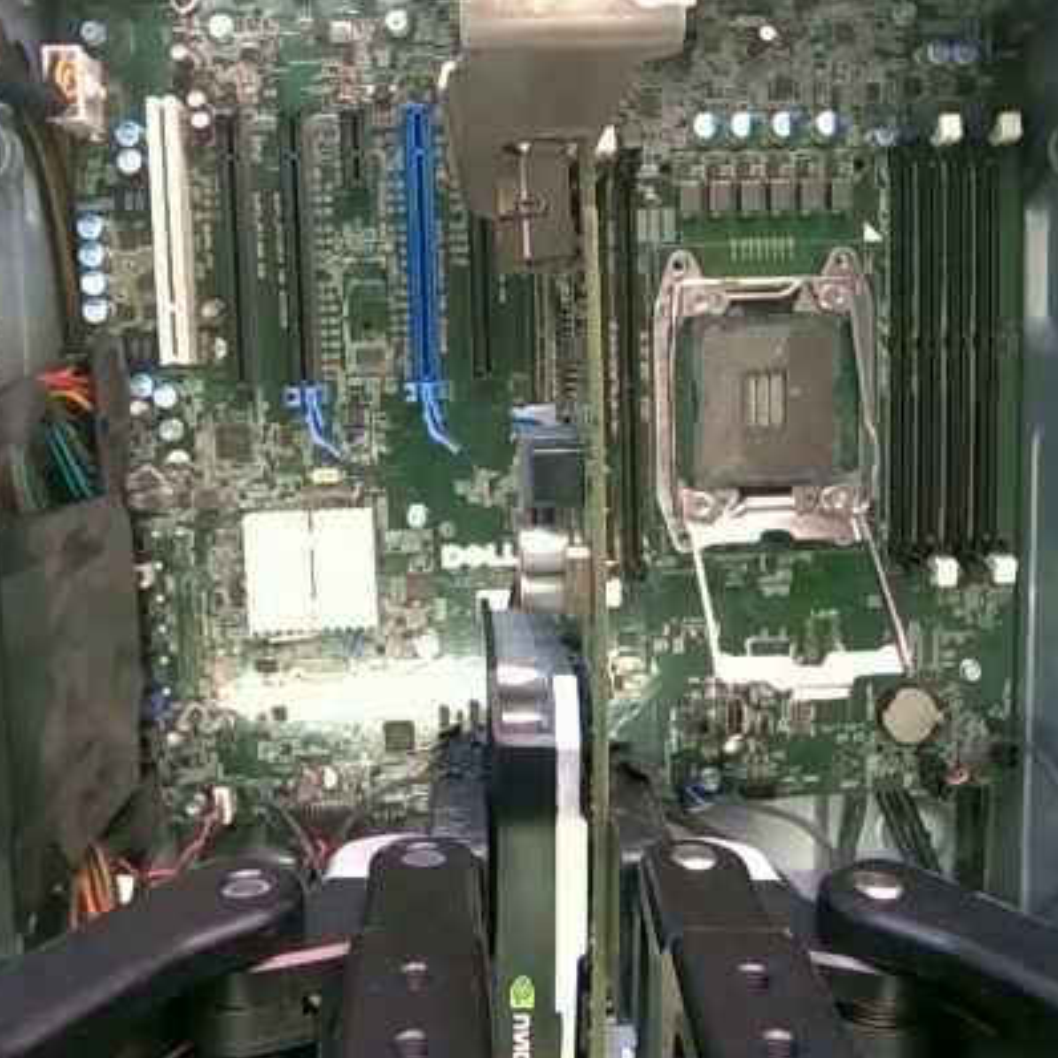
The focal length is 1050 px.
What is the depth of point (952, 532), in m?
0.363
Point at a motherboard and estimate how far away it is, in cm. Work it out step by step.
Location: (341, 362)
Edges: (130, 377), (1020, 336)
Size in the image = √((1020 - 130)² + (377 - 336)²) = 891 px
Real size ≈ 30.4 cm
Depth = focal length · real size / size in the image = 1050 · 30.4 / 891 = 35.8 cm
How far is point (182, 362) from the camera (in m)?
0.341
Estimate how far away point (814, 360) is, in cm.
35.9
